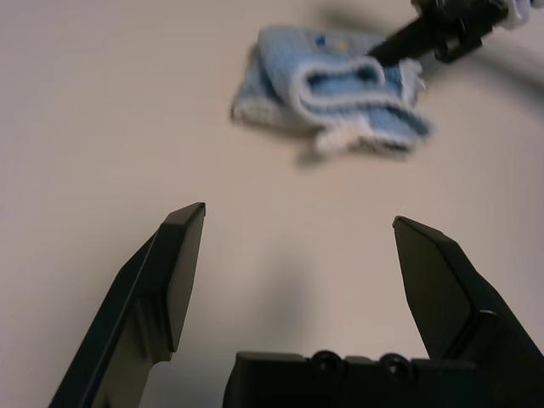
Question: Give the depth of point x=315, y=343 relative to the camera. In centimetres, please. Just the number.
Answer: 19.8

